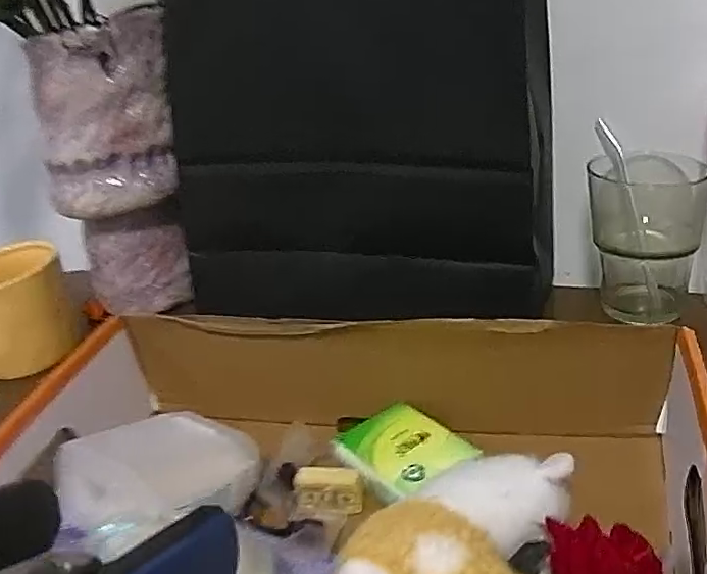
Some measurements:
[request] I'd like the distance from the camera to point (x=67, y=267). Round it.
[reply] Looks like 0.76 m.
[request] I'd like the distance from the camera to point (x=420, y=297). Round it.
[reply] Looks like 0.50 m.
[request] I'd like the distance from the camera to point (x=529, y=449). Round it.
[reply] Looks like 0.39 m.
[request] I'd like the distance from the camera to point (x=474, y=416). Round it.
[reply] Looks like 0.40 m.
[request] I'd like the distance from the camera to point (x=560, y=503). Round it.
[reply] Looks like 0.30 m.
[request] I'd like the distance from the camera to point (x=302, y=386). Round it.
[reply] Looks like 0.42 m.
